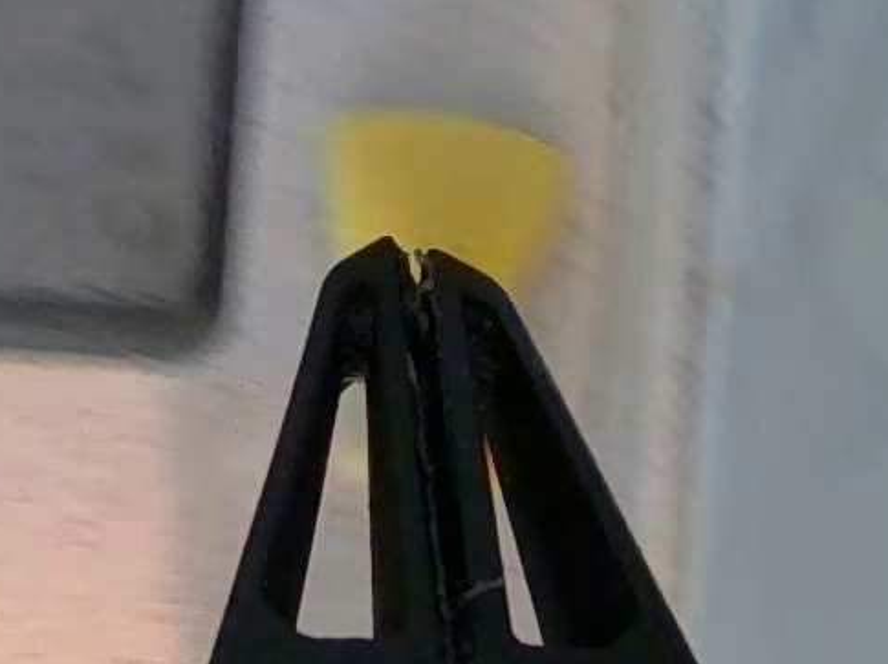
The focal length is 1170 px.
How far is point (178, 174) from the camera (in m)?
0.536
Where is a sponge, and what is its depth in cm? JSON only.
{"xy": [449, 191], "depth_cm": 31.6}
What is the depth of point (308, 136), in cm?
32.8
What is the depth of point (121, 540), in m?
0.322
